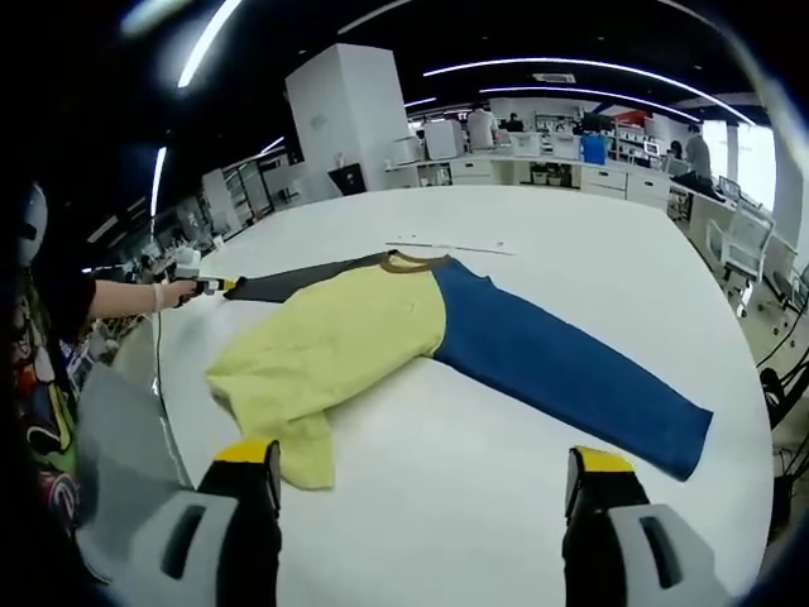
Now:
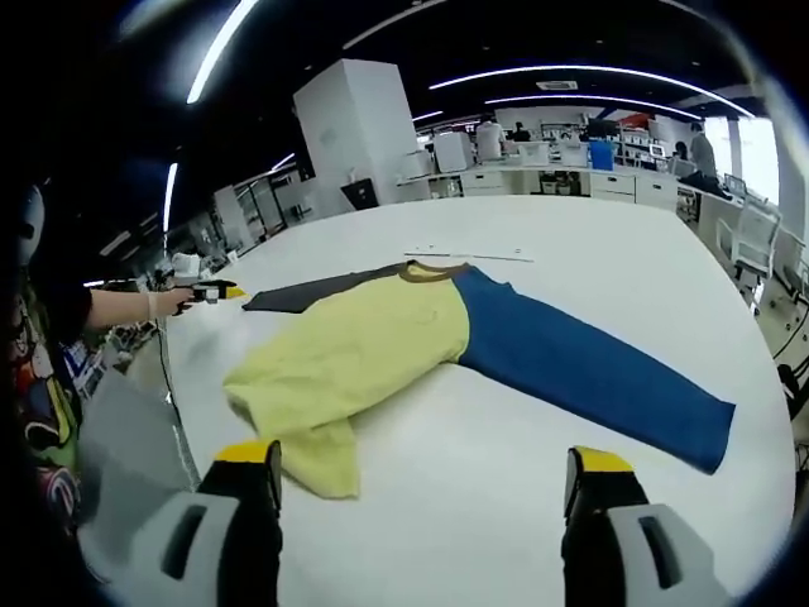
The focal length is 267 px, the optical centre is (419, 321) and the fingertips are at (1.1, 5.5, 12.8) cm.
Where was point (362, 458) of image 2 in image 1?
[336, 450]
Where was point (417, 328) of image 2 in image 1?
[395, 320]
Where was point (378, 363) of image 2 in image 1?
[355, 356]
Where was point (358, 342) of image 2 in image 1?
[336, 333]
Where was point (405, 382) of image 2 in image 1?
[380, 376]
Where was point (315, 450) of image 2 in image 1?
[293, 443]
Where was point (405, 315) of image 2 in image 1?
[383, 307]
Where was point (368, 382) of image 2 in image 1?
[346, 375]
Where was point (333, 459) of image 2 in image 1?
[309, 451]
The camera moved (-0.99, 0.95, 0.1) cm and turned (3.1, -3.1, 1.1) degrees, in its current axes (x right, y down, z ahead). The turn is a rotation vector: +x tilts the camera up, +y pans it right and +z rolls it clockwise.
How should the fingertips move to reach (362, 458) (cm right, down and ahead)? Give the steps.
In image 1: (336, 450)
Lens distortion: too large to triangulate
Depth ≈ 21.0 cm
Right of the camera ≈ -5.0 cm
Down from the camera ≈ 12.0 cm
From the fingertips = (right, down, depth) - fingertips = (-5.0, 12.0, 21.0) - (1.1, 5.5, 12.8) = (-6.1, 6.5, 8.2) cm
Would the fingertips close on that exact spot? no
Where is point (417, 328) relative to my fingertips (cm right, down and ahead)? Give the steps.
In image 1: (395, 320)
Lens distortion: small
Corrected for the turn = (395, 320) rotated by (-3.1, 3.1, -1.1) degrees = (410, 335)
Shift in x = 410 - 417 = -7 px, too small to triangulate
Depth ≈ 33.7 cm
Right of the camera = (x - centre x) · depth / focal length = (417 - 419) · 33.7 / 267 = -0.3 cm
Down from the camera = (y - centre y) · depth / focal length = (328 - 321) · 33.7 / 267 = 0.9 cm
From the fingertips = (right, down, depth) - fingertips = (-0.3, 0.9, 33.7) - (1.1, 5.5, 12.8) = (-1.4, -4.6, 20.9) cm
Would the fingertips close on that exact spot? no
